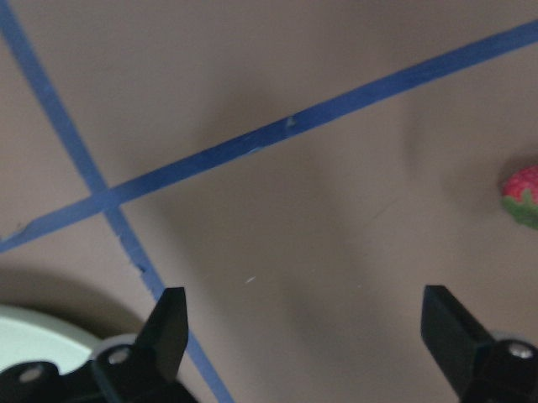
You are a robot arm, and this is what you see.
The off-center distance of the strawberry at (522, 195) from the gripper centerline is 10 centimeters to the right.
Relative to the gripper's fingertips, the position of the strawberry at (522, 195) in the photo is higher.
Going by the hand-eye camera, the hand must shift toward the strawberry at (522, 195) up.
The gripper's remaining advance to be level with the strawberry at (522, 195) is 4 centimeters.
